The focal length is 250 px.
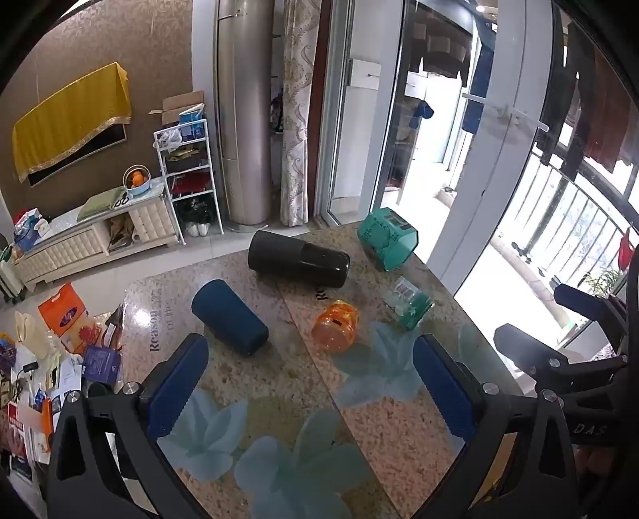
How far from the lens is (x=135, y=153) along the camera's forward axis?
128.8cm

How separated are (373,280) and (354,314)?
13.9cm

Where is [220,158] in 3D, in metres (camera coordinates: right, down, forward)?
(-0.623, -0.708, 1.435)

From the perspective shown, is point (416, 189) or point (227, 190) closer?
point (227, 190)

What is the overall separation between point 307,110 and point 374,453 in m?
1.508

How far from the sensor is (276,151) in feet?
5.206

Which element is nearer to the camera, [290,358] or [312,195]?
[290,358]

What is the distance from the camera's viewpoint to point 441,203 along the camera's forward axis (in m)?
2.339

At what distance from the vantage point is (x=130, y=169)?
1204mm

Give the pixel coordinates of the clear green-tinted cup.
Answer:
(407,303)

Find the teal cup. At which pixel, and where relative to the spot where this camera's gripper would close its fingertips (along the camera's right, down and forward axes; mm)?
(386, 244), offset (135, -73, 315)

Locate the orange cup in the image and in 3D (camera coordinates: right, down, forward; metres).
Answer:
(334, 325), at (0.027, 0.083, 0.327)

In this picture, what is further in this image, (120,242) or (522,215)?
(522,215)

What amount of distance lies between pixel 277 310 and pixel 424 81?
1.947 meters

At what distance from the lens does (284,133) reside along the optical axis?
131.4cm

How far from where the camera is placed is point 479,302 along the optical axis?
4.639 ft

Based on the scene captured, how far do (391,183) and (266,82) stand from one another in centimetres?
128.4

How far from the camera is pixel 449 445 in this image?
0.829 ft

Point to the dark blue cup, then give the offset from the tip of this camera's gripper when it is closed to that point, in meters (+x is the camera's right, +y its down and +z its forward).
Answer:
(229, 317), offset (-0.120, 0.039, 0.199)

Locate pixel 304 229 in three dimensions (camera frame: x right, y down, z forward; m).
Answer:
(-0.073, -0.262, 1.775)

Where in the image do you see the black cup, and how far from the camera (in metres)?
[298,258], 0.413 metres

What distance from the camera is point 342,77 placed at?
1123mm

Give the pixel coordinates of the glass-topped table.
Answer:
[279,379]
